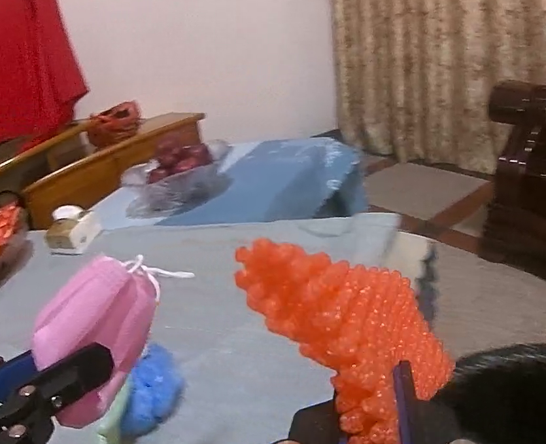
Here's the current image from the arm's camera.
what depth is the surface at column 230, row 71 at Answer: 222.6cm
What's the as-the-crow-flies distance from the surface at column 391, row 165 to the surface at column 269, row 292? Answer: 244.3cm
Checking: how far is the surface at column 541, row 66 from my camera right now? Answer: 154.2cm
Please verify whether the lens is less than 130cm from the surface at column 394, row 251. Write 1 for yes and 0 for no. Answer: 1
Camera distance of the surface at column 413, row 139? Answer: 234.0cm
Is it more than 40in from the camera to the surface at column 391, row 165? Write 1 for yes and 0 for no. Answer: 1
